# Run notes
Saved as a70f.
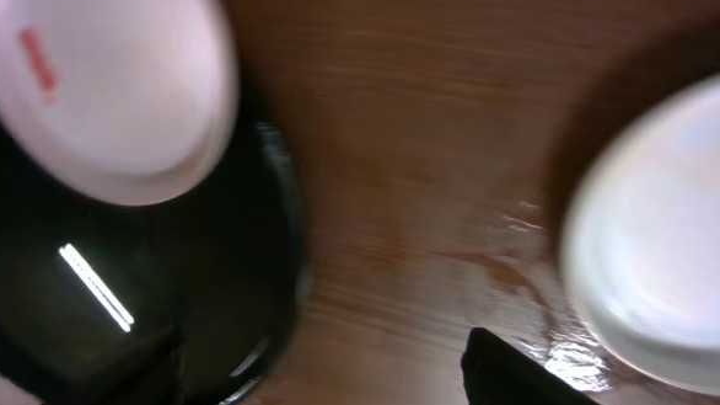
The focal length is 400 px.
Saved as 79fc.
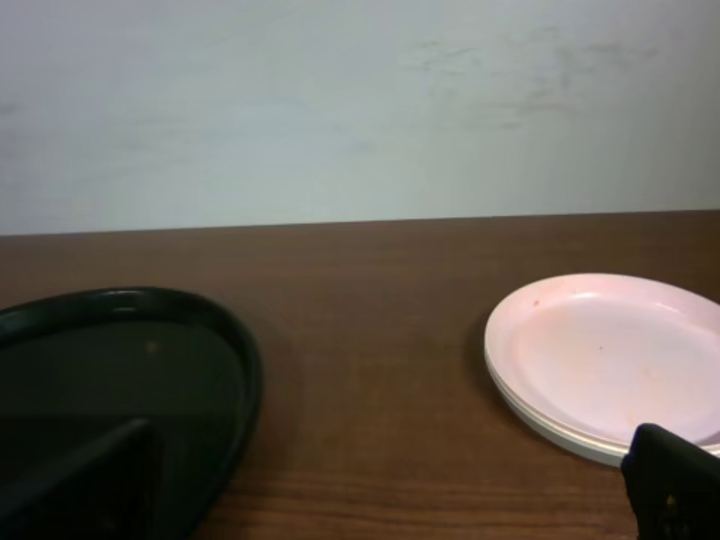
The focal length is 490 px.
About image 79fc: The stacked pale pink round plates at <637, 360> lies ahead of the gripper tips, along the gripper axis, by 22 centimeters.
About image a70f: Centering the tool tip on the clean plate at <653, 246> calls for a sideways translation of 20 centimeters right.
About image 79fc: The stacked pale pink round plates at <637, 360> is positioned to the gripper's right.
